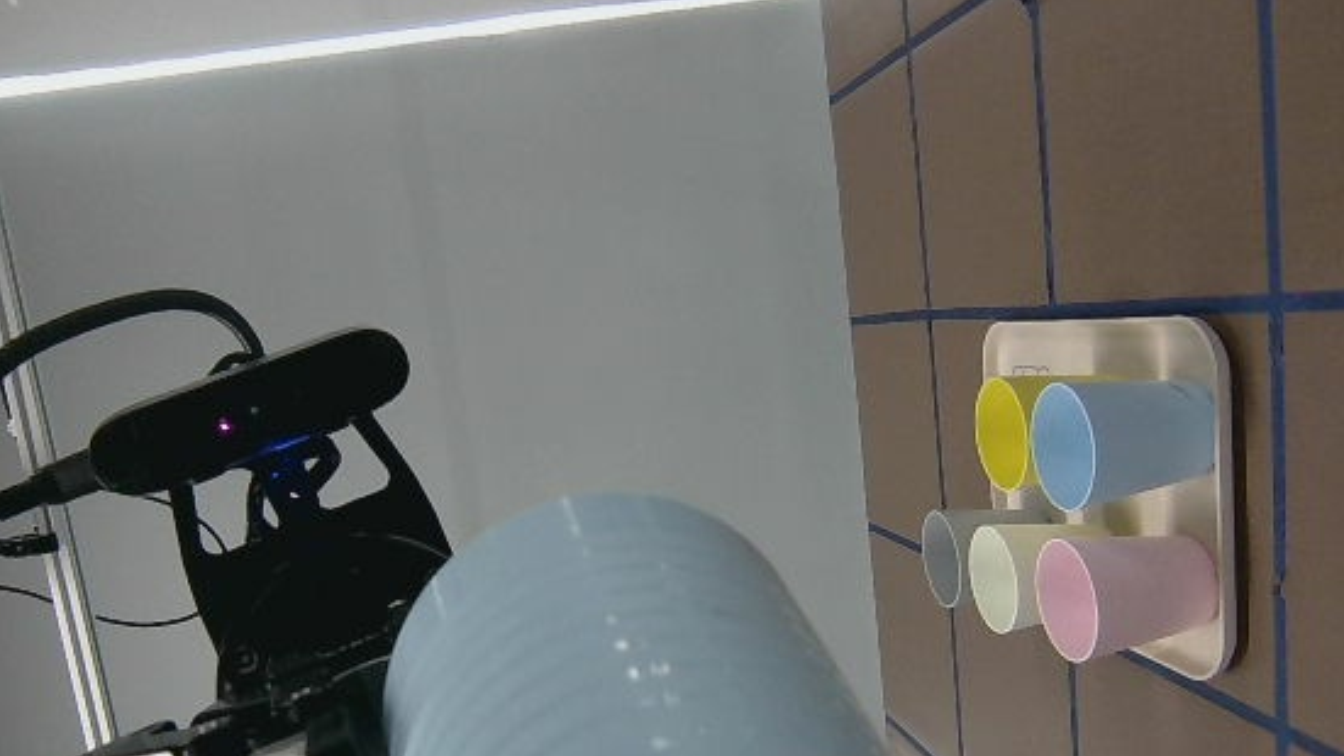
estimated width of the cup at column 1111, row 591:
0.066 m
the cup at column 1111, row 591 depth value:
0.661 m
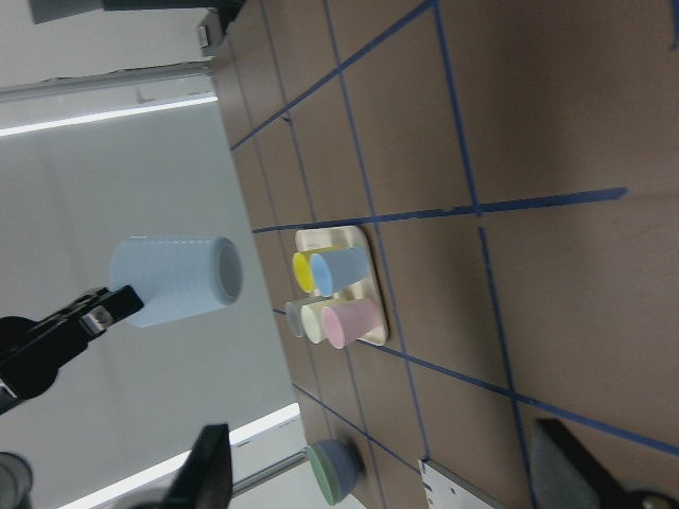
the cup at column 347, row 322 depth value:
0.744 m
